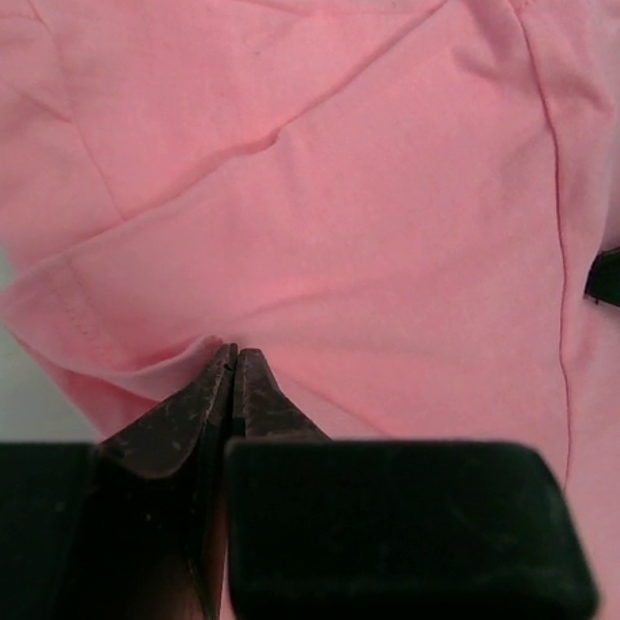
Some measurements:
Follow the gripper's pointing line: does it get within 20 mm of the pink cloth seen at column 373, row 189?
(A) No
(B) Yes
(A) No
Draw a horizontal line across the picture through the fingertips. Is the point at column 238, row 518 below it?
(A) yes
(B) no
(A) yes
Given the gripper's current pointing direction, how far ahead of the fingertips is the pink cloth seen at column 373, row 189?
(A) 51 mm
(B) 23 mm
(A) 51 mm
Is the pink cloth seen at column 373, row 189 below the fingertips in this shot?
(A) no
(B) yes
(A) no
